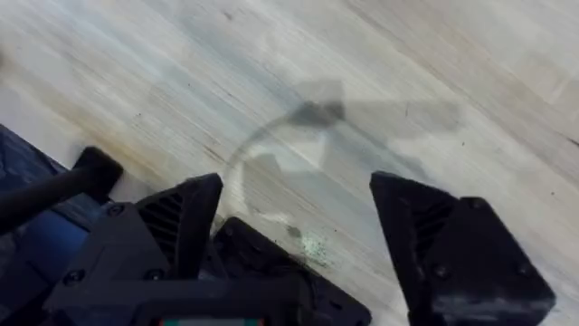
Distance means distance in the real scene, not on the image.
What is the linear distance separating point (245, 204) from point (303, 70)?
0.16 m

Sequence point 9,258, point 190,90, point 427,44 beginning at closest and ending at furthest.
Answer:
point 427,44, point 190,90, point 9,258

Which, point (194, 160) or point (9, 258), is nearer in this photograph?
point (194, 160)

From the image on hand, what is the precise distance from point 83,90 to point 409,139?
34.6 centimetres

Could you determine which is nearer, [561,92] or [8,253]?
[561,92]

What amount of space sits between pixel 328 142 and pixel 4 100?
353mm

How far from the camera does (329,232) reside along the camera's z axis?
367 mm

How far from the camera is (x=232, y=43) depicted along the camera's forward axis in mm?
332

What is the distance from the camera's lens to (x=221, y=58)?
13.22 inches

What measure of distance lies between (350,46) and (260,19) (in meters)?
0.09

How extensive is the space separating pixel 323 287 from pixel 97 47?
35.3 cm

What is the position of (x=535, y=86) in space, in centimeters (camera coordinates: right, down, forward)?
(23.8, -7.1, 32.5)

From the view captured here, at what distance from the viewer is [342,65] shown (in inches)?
13.03

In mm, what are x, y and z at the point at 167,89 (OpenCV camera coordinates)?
(-131, -72, 345)

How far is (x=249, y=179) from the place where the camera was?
14.16 inches

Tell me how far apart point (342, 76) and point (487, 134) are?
0.16 m

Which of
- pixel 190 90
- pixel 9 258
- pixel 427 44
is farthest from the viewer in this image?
pixel 9 258

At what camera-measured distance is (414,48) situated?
12.77 inches

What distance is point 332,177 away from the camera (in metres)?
0.35

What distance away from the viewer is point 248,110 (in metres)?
0.34

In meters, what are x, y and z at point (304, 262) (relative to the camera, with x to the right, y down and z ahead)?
(0.012, 0.118, 0.375)

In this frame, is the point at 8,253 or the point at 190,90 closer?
the point at 190,90

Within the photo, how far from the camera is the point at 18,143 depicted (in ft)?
3.92
